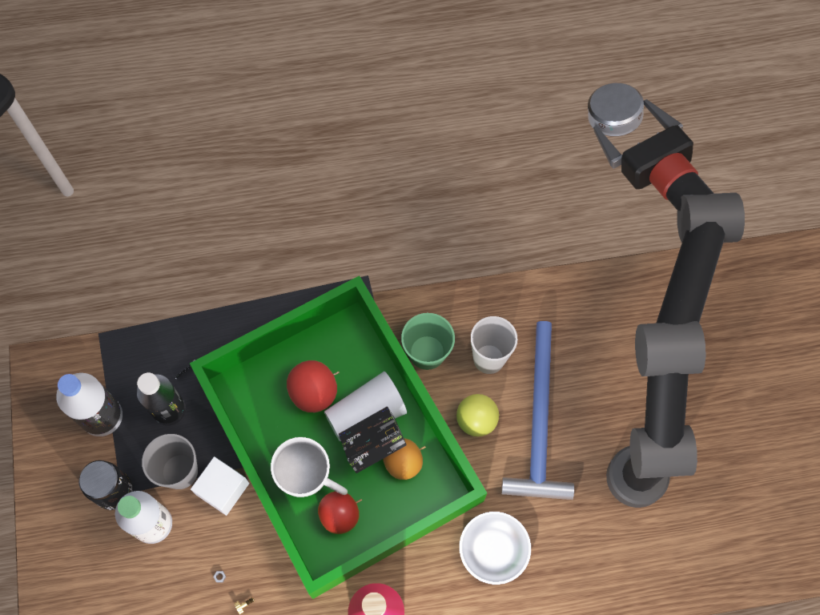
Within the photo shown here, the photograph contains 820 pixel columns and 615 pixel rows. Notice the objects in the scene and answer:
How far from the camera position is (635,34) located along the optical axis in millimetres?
2821

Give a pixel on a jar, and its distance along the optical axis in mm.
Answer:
(104,484), 1619 mm

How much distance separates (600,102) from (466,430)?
547mm

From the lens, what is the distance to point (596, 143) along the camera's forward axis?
271.2 cm

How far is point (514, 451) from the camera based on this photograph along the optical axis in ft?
5.694

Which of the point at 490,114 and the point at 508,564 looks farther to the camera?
the point at 490,114

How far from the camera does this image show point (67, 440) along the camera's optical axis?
1.738m

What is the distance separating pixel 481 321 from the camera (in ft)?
5.560

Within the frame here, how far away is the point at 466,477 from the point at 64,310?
129.1 centimetres

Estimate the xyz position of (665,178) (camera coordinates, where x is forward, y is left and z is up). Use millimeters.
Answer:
(1598, -372, 188)

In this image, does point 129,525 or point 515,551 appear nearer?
point 129,525

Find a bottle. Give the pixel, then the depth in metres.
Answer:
[89,403], 1.613 metres

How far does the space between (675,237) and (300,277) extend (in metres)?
0.900

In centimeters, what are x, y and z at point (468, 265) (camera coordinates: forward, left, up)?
(260.0, -13.9, 10.0)

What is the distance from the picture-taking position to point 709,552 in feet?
5.523

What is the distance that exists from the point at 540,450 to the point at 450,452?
0.474 feet

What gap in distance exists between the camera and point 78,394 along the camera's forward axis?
1.594 metres

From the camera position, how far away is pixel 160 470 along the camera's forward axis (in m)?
1.706

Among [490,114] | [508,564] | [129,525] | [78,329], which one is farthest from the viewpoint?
[490,114]
